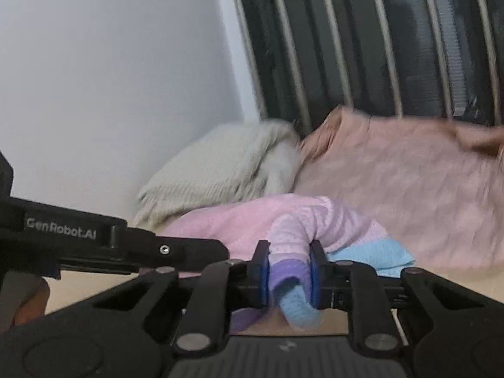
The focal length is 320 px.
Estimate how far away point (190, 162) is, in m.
0.639
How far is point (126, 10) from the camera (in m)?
0.632
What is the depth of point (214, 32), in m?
0.943
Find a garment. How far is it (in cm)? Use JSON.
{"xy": [240, 161], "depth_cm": 56.8}
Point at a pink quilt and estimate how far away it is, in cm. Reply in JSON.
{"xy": [465, 196], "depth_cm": 42.3}
